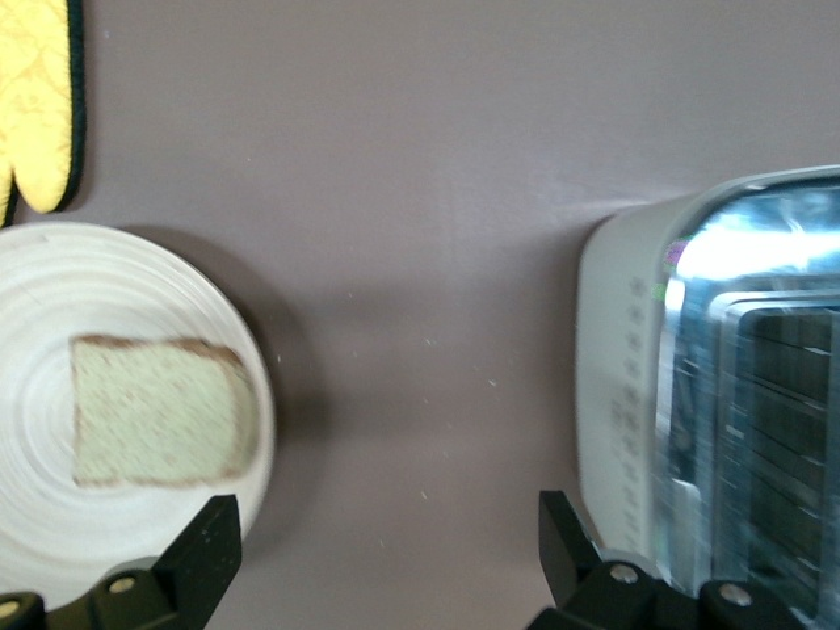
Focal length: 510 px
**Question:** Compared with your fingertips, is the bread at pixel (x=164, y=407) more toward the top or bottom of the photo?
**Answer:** top

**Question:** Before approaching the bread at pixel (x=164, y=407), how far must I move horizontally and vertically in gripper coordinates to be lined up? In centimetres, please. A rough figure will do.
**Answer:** left: 19 centimetres and down: 4 centimetres

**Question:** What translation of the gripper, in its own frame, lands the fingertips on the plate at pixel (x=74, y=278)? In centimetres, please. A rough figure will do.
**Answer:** left: 26 centimetres, up: 6 centimetres and forward: 24 centimetres

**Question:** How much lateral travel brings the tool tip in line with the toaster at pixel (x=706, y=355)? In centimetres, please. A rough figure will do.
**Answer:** right: 13 centimetres

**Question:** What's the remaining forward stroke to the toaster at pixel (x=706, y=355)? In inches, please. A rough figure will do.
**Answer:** 2 inches

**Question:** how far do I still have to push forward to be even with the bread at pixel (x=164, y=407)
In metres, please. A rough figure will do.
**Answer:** 0.23 metres

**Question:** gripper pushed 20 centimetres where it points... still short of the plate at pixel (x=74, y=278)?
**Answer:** yes

